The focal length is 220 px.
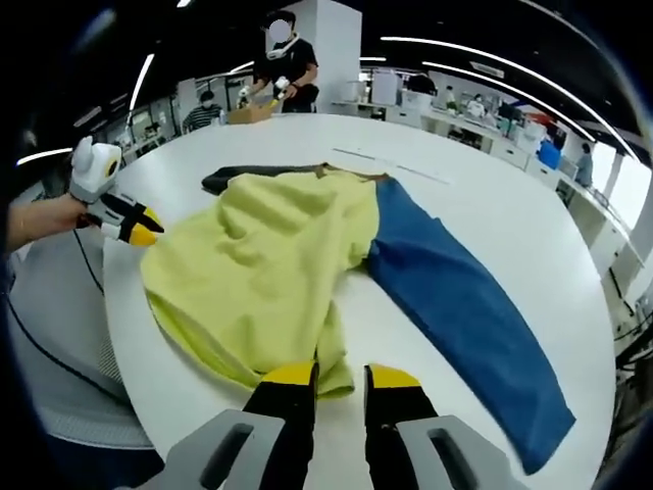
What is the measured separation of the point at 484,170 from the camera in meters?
0.48

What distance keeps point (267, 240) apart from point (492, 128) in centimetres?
582.3

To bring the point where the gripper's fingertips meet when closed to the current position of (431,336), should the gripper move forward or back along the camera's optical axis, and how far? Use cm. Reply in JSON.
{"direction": "forward", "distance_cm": 3.3}

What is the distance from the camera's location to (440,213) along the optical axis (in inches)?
11.54

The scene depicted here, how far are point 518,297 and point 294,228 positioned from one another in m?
0.28

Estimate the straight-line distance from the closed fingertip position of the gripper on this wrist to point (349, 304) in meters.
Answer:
0.06

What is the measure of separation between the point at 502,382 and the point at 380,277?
0.503 feet

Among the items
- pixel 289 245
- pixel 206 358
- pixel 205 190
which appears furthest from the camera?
pixel 205 190

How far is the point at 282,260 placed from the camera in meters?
0.21

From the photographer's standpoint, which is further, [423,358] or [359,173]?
[359,173]

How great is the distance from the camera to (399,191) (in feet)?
1.03

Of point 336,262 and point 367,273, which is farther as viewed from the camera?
point 367,273

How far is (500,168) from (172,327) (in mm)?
911

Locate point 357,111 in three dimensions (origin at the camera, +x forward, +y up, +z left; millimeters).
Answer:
(2536, 2169, -296)

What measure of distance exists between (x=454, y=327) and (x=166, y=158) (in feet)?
3.55

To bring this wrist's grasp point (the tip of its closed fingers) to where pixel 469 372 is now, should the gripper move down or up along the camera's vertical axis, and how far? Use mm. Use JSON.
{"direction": "down", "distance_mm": 32}

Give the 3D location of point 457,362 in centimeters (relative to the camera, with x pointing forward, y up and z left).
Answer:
(14.2, -8.0, -9.7)

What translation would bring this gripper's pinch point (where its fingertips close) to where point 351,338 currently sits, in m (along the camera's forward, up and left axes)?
(0.034, -0.003, 0.000)

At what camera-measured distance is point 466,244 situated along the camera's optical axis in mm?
245

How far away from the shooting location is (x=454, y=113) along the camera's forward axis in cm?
352.3

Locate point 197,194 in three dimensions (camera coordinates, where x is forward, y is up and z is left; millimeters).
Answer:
(340, 133, 269)

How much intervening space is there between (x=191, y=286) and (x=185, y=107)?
6.13 metres

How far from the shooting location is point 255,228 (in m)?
0.24

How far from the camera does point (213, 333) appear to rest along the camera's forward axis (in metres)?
0.14

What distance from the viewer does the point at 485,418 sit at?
0.343ft

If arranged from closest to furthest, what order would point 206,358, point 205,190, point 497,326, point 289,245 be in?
point 206,358, point 497,326, point 289,245, point 205,190

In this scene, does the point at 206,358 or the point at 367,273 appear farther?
the point at 367,273
